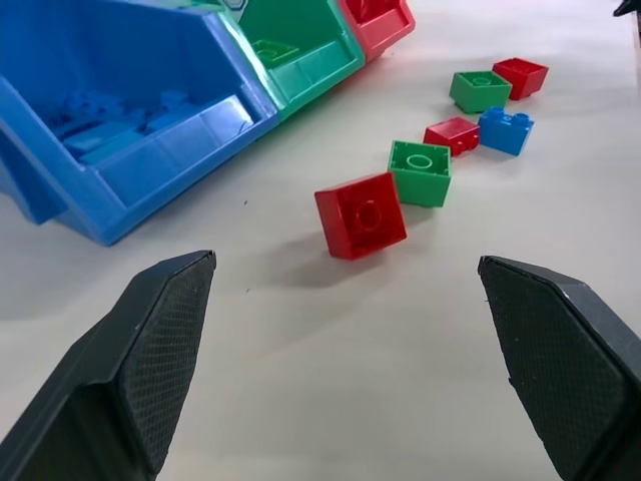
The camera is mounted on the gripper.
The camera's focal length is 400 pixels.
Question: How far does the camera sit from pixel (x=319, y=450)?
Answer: 0.124 m

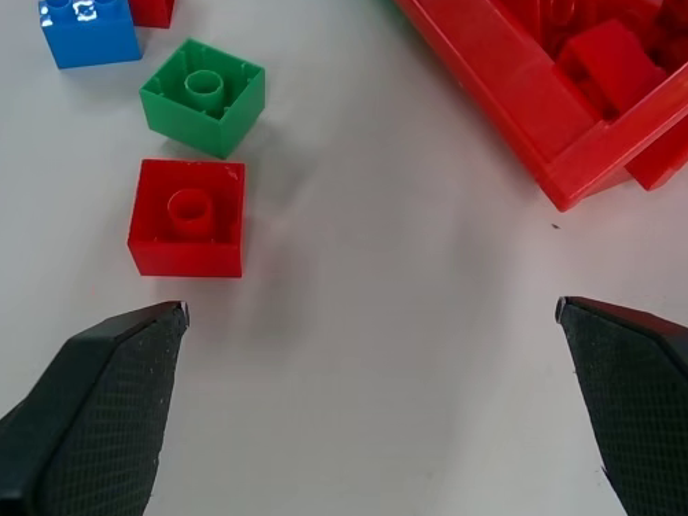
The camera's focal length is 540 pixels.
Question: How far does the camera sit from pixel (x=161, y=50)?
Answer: 0.225 m

